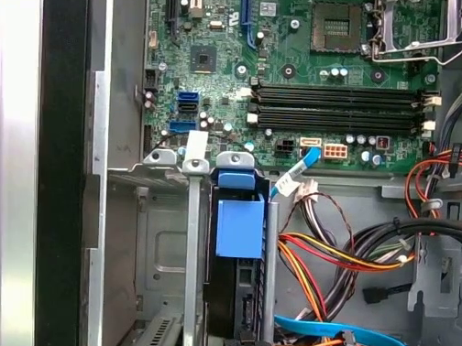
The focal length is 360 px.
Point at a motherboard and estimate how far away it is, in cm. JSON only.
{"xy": [269, 71], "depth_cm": 30.3}
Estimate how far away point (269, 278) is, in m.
0.177
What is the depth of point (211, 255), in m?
0.170
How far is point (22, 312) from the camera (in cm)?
33.0
